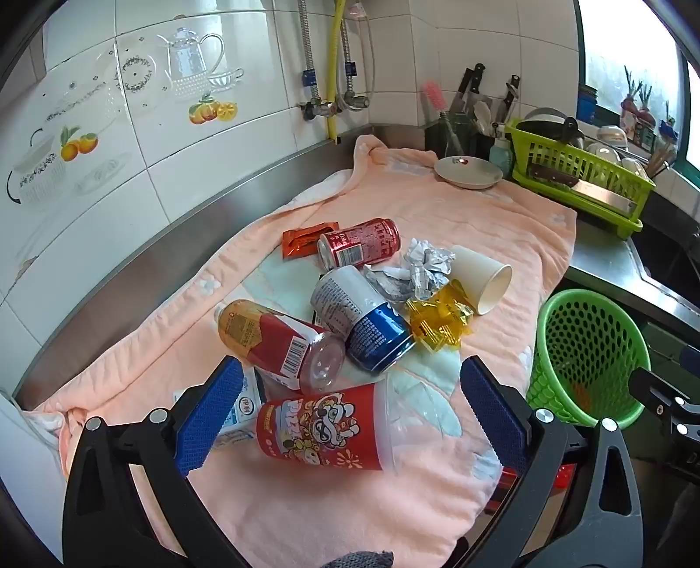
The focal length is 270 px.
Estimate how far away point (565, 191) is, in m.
0.46
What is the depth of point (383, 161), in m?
0.71
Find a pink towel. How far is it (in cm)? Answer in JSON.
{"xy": [523, 231], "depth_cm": 43.1}
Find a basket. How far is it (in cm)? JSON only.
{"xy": [533, 148], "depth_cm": 45.2}
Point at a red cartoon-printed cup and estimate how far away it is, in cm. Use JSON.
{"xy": [363, 427], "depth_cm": 17.0}
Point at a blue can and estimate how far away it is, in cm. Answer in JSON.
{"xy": [346, 302], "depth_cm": 25.8}
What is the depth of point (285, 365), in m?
0.22
